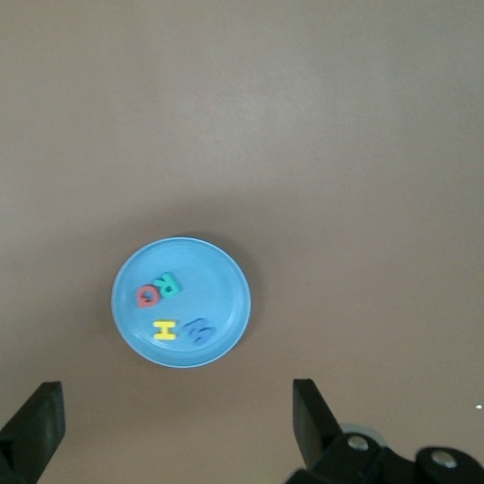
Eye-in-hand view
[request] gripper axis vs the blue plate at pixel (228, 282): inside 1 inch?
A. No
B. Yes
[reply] A.
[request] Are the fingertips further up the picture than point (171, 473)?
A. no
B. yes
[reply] B.
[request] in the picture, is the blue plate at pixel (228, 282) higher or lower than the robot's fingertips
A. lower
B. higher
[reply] B.
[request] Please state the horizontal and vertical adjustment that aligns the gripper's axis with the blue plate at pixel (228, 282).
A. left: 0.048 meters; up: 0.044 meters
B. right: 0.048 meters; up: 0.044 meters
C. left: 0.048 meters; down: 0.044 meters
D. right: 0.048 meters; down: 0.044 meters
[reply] D.
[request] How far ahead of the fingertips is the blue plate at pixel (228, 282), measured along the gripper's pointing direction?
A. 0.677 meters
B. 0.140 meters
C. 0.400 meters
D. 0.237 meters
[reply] C.
